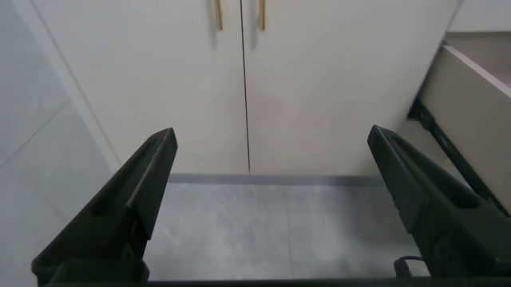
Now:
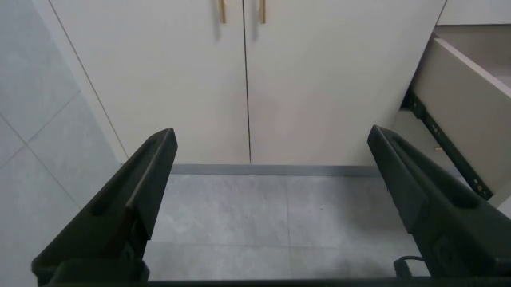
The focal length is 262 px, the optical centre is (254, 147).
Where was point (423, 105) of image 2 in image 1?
[432, 116]
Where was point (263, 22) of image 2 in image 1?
[262, 29]
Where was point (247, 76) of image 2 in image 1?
[245, 85]
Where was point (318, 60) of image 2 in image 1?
[321, 69]
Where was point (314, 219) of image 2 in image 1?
[316, 231]
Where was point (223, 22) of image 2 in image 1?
[220, 29]
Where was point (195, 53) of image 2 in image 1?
[191, 61]
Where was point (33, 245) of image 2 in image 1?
[18, 265]
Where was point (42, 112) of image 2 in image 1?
[28, 123]
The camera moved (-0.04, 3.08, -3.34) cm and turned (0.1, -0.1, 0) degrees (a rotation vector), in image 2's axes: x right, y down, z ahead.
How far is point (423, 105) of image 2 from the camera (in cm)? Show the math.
Match in image 1: (432, 116)
Lens distortion: small
With the camera's turn undone = (432, 116) rotated by (-0.1, 0.1, 0) degrees = (433, 116)
Parallax in y = 116 - 105 = 11 px
Pixels from centre = 116 - 147 = -31 px
Depth = (focal length * move down - pixels from centre * move ahead) / parallax = (262 * 3.08 - (-31) * (-3.34)) / 11 = (806.96 - 103.54) / 11 = 703.42 / 11 = 63.9 cm
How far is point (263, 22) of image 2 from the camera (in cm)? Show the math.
Match in image 1: (262, 29)
Lens distortion: small
With the camera's turn undone = (262, 29) rotated by (-0.1, 0.1, 0) degrees = (262, 30)
Parallax in y = 30 - 22 = 8 px, too small to triangulate
Estimated depth: about 54.7 cm
